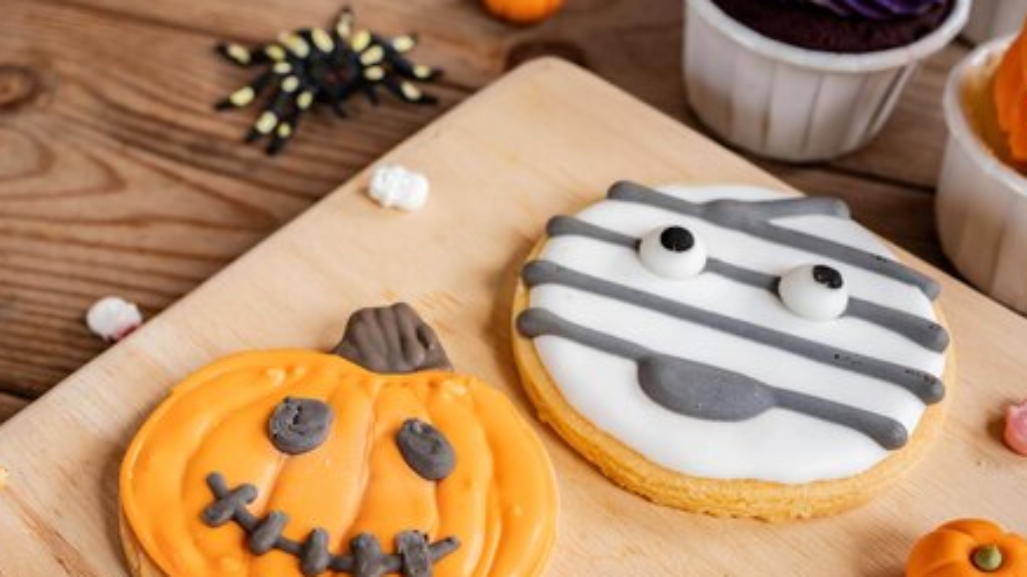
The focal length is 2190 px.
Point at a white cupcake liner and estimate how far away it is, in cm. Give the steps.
Location: (791, 80)
Edge pixels: (683, 62), (896, 99)
Apparent size = sqrt((896 - 683)^2 + (99 - 62)^2) = 216 px
Actual size: about 4.6 cm
Distance = focal length * actual size / apparent size = 2190 * 4.6 / 216 = 46.6 cm
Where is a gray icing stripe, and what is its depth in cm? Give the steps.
Location: (739, 329)
Edge pixels: (528, 263), (941, 390)
Apparent size = sqrt((941 - 528)^2 + (390 - 263)^2) = 432 px
Actual size: about 8.0 cm
Distance = focal length * actual size / apparent size = 2190 * 8.0 / 432 = 40.6 cm
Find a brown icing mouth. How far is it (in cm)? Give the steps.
Location: (317, 540)
Edge pixels: (205, 507), (432, 571)
Apparent size = sqrt((432 - 205)^2 + (571 - 507)^2) = 236 px
Actual size: about 4.1 cm
Distance = focal length * actual size / apparent size = 2190 * 4.1 / 236 = 38.0 cm
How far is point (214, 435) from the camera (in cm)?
39.8
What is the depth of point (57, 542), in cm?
39.8
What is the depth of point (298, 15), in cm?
52.3
